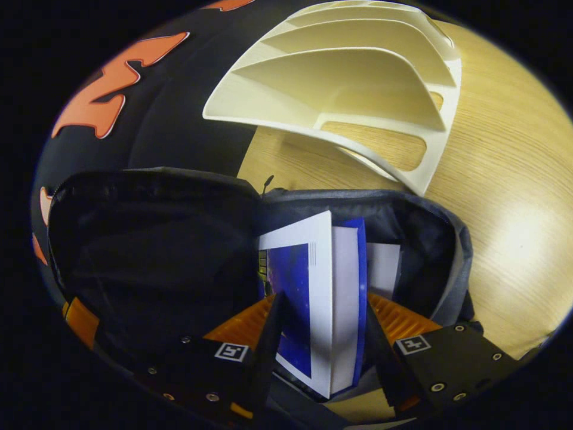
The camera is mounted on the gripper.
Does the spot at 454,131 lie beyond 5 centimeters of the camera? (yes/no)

yes

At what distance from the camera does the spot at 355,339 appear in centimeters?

8.6 centimeters

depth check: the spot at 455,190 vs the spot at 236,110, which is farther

the spot at 236,110

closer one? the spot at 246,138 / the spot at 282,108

the spot at 282,108

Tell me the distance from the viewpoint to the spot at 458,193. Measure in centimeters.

13.3 centimeters

